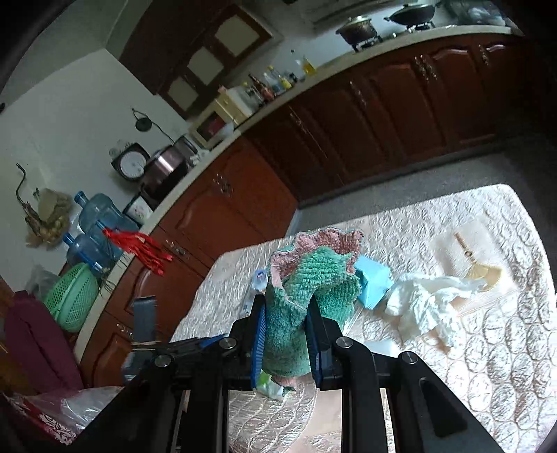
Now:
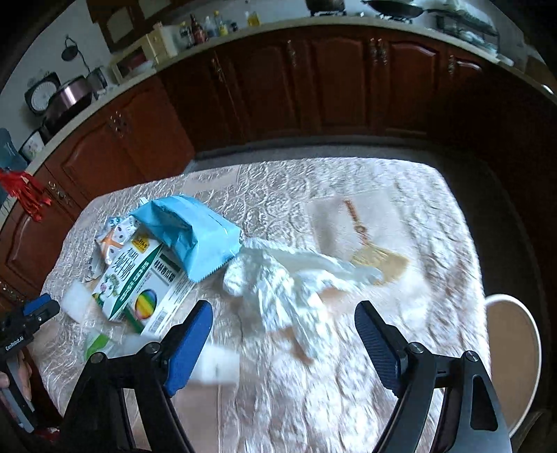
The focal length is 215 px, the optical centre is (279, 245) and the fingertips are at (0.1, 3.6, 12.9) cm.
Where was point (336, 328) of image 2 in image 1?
[463, 325]
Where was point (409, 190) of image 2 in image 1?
[494, 213]
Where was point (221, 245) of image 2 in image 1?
[380, 282]
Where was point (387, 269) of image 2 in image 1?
[489, 278]
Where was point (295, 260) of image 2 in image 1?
[433, 284]
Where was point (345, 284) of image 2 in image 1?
[466, 294]
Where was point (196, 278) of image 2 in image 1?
[371, 307]
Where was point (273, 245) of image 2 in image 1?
[419, 276]
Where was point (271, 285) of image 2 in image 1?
[422, 302]
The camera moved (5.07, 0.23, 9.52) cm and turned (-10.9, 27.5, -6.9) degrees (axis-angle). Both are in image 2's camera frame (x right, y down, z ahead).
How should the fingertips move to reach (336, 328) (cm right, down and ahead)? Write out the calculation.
In image 1: (463, 325)
Lens distortion: too large to triangulate
Estimated depth ≈ 15.9 cm
Right of the camera ≈ 4.6 cm
Down from the camera ≈ 6.7 cm
From the fingertips = (right, down, depth) − fingertips = (4.6, 6.7, 15.9) − (0.1, 3.6, 12.9) = (4.5, 3.1, 3.0) cm
Between the fingers? no
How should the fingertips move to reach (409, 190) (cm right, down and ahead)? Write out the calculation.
In image 1: (494, 213)
Lens distortion: too large to triangulate
Estimated depth ≈ 22.0 cm
Right of the camera ≈ 15.9 cm
Down from the camera ≈ -6.8 cm
From the fingertips = (right, down, depth) − fingertips = (15.9, -6.8, 22.0) − (0.1, 3.6, 12.9) = (15.8, -10.4, 9.1) cm
Between the fingers? no
